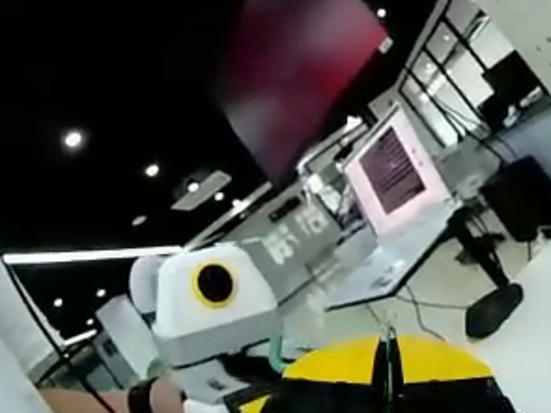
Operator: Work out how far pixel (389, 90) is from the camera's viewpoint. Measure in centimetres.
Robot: 705.9
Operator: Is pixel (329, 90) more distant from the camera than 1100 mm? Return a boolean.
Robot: false
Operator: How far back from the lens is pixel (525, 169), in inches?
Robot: 85.1
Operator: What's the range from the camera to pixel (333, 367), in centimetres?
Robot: 9.1
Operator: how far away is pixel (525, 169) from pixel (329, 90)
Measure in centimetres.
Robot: 205.4
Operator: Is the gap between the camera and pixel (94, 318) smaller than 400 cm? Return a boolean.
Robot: false
